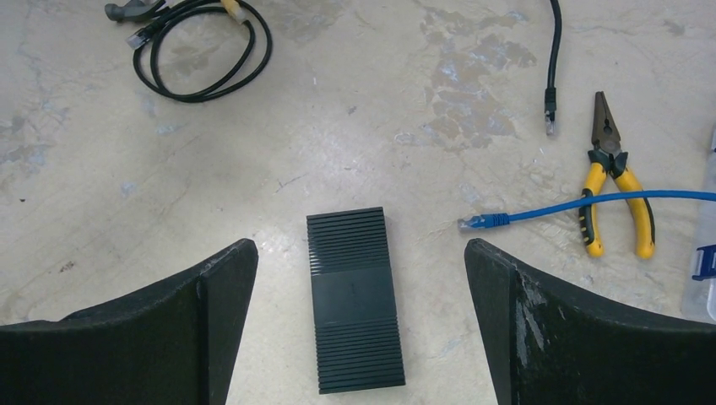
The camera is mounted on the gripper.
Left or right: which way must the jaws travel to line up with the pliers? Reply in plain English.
Right for the pliers.
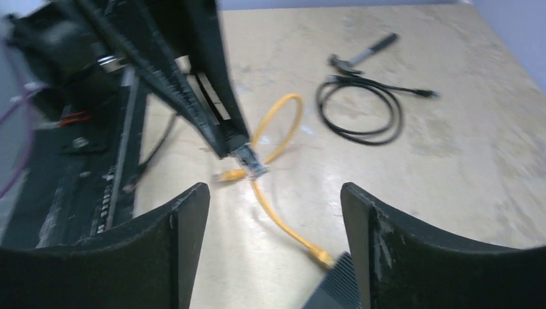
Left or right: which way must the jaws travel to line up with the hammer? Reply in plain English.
Right for the hammer.
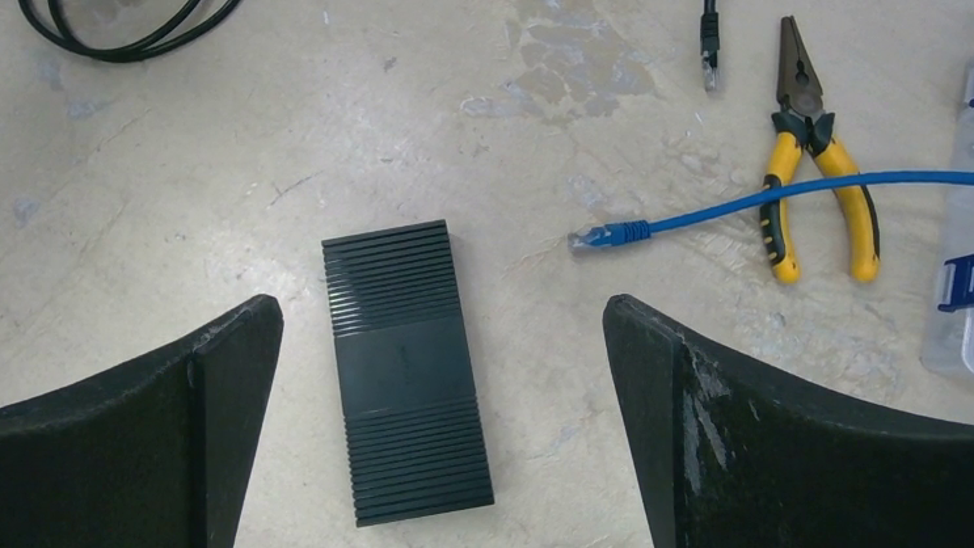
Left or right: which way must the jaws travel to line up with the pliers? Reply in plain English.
Right for the pliers.
